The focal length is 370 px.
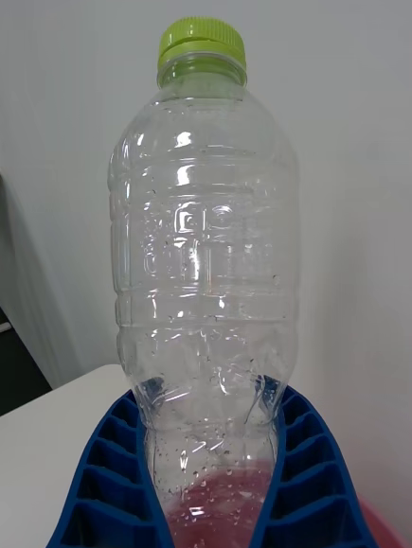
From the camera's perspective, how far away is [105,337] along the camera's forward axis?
80.0cm

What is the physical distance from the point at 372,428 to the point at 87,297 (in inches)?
25.56

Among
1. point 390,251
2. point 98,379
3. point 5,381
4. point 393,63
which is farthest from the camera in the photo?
point 5,381

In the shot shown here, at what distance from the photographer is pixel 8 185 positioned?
3.497 ft

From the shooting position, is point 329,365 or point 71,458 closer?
point 329,365

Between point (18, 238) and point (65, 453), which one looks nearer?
point (65, 453)

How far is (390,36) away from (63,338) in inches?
45.65

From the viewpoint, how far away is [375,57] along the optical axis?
20.6 cm

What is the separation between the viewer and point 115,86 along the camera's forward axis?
0.434 m

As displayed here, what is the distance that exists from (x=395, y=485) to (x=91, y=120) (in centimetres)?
54.1

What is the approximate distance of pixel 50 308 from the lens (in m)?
1.171

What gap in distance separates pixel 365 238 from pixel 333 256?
3.0 centimetres

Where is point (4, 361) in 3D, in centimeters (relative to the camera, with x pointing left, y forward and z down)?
(112.7, 206.8, 48.7)

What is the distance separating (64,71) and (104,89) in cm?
12.3

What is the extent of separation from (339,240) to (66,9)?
0.461 metres

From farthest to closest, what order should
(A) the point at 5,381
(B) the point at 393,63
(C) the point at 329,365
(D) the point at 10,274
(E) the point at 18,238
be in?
(A) the point at 5,381
(D) the point at 10,274
(E) the point at 18,238
(C) the point at 329,365
(B) the point at 393,63

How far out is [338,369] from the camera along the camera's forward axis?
11.89 inches

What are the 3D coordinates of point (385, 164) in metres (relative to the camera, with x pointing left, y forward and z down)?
(-0.106, 0.219, -0.065)

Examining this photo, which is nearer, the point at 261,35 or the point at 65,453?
the point at 261,35

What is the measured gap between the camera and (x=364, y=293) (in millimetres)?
260

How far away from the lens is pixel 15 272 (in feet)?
5.003

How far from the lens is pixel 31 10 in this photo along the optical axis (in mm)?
553

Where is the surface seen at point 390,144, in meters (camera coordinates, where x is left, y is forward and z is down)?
(-0.107, 0.213, -0.075)
